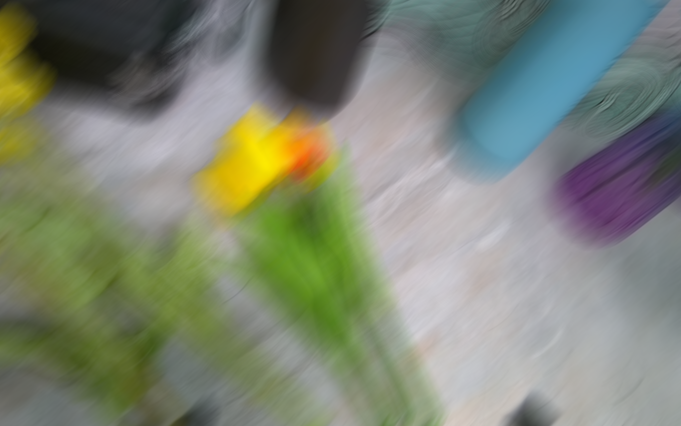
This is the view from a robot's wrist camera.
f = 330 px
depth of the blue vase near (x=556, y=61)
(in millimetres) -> 313
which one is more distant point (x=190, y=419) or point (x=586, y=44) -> point (x=586, y=44)
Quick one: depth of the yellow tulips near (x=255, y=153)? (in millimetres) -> 223
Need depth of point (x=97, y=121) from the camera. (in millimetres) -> 269
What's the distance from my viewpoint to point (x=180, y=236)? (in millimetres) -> 220
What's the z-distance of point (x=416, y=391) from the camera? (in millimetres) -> 226
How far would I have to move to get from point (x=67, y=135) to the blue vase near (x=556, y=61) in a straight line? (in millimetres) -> 419
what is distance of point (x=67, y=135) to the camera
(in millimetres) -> 255
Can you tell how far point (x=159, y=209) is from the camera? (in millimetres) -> 247
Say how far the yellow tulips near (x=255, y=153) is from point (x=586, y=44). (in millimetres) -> 309
